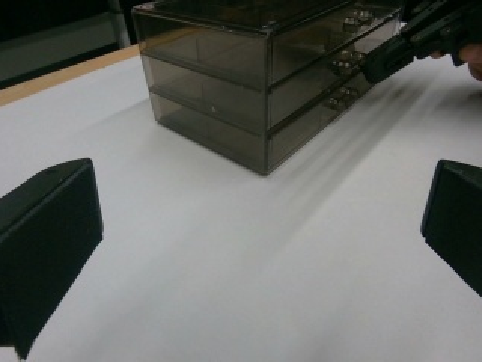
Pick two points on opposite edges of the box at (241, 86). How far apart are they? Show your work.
Physical size ≈ 21.7 cm
Endpoints: (148, 86), (368, 86)
Apparent size = 368 - 148 = 220 px
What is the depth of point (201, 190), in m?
0.244
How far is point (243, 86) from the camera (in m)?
0.216
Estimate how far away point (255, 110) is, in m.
0.220
